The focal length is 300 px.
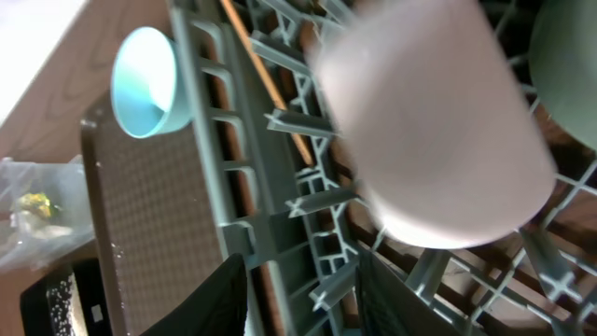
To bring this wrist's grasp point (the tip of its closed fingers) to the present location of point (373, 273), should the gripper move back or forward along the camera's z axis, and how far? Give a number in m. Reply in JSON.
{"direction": "back", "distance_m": 0.018}

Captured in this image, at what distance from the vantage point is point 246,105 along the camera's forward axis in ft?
0.785

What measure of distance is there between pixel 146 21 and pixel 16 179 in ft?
1.068

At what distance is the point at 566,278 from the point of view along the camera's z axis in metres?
0.114

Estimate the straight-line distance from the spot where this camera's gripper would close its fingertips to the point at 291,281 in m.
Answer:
0.140

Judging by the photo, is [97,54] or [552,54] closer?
[552,54]

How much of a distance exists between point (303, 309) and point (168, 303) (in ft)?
0.810

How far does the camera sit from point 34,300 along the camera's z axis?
0.587m

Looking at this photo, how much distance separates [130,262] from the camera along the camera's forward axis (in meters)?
0.438

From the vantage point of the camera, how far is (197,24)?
0.739ft

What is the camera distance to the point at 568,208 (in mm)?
174

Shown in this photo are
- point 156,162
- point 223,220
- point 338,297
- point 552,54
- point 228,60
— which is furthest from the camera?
point 156,162

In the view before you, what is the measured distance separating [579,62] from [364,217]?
0.542 feet

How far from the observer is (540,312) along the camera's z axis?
182 mm

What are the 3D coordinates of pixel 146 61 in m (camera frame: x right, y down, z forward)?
(-0.178, -0.126, 0.359)

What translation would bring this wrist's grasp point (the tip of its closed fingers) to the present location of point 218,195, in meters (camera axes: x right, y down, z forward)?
(-0.050, -0.016, 0.102)

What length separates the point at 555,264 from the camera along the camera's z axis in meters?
0.121

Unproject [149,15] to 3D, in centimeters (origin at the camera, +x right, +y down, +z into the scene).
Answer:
(-19.5, -20.2, 40.1)

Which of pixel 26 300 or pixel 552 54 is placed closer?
pixel 552 54

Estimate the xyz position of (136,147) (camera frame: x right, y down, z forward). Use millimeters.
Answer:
(-222, -26, 420)

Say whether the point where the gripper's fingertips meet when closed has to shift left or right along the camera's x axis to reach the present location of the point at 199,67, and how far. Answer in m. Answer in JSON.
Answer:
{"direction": "left", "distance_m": 0.068}

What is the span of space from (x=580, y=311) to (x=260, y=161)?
0.718 ft

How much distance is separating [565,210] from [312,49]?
211 mm

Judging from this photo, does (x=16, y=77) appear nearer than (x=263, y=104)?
No

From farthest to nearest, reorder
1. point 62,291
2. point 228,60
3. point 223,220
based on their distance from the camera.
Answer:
point 62,291, point 228,60, point 223,220

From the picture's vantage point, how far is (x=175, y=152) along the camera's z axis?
1.227 ft

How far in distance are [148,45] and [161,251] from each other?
25.5 cm
